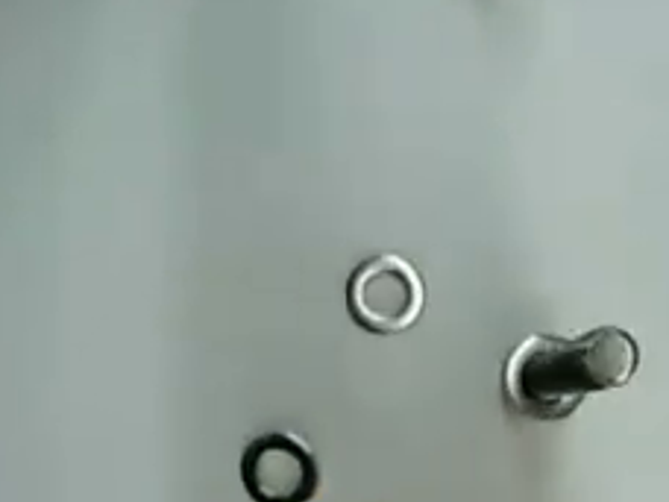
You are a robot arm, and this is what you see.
The estimated width of the small washer seen at (382, 268) is 19 millimetres.
Seen from the camera, the small washer seen at (382, 268) lies at a depth of 152 millimetres.
